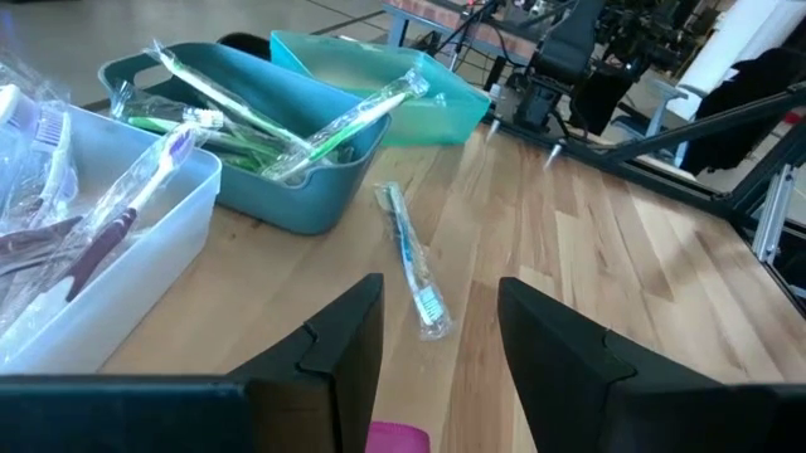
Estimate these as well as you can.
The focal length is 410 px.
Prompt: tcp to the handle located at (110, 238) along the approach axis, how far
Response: Something like 0.105 metres.

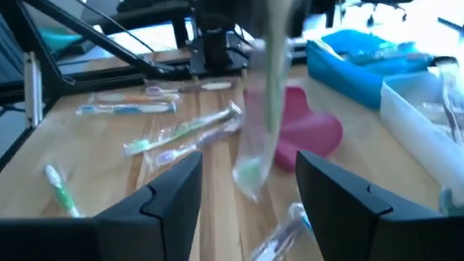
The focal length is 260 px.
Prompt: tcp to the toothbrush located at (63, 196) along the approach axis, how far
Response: Something like 0.188 metres.

